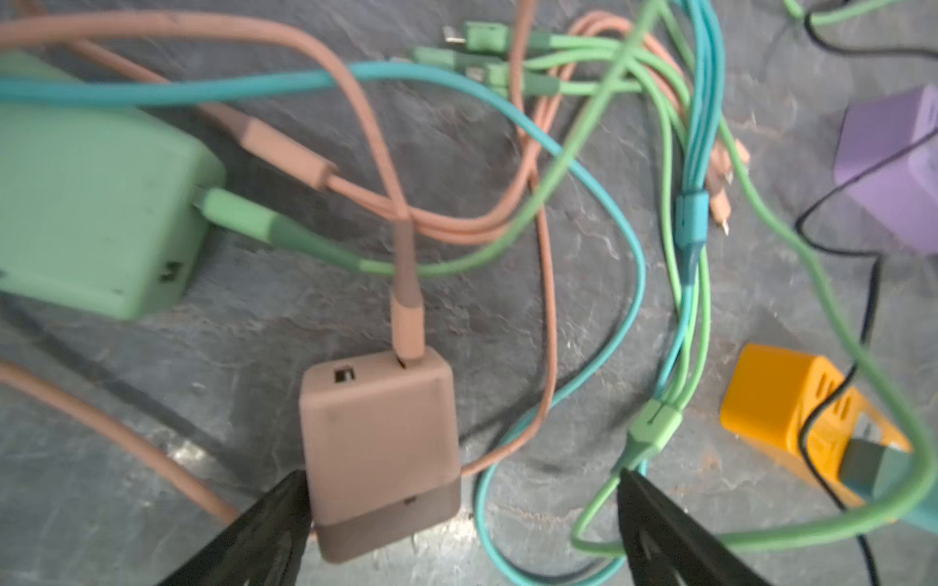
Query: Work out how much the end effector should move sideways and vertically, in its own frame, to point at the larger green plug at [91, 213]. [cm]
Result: 7.7cm left, then 7.2cm up
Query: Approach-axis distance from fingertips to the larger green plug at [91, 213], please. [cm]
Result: about 0.8cm
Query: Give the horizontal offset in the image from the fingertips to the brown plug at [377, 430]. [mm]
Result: 22mm left
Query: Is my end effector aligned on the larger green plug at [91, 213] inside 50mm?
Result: no
